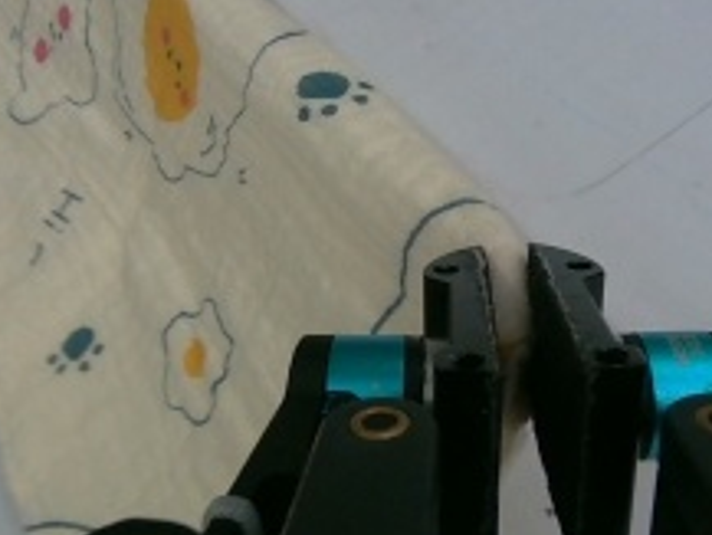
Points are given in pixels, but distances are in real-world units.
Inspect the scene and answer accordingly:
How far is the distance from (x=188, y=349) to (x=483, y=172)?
0.318ft

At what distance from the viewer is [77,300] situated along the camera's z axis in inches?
8.92

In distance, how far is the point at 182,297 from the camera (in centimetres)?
21.2

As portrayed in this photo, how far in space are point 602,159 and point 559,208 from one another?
0.065ft

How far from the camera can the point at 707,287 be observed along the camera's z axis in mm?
168

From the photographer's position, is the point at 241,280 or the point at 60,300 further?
the point at 60,300

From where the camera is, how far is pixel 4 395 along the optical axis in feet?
0.702

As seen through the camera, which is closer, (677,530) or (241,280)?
(677,530)

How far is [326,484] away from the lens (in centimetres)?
6.1

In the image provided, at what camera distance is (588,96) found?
208mm

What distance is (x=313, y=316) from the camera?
0.179 m

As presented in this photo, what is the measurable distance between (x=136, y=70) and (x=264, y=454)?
0.195 meters

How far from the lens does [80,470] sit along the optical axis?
0.194m

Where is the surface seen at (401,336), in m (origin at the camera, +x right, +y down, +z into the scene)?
(0.006, 0.008, 0.087)

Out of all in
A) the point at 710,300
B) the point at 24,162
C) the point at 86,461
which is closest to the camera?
the point at 710,300

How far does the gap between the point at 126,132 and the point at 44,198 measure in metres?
0.036

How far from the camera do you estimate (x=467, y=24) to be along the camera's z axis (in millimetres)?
237

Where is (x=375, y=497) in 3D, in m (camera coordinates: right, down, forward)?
(0.002, 0.019, 0.059)

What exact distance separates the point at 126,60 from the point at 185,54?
44mm

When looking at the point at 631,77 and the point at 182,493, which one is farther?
the point at 631,77

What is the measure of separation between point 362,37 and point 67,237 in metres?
0.118

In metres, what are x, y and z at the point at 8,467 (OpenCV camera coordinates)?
(-0.092, 0.054, 0.201)

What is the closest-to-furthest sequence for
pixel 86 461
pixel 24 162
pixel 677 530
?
pixel 677 530 < pixel 86 461 < pixel 24 162
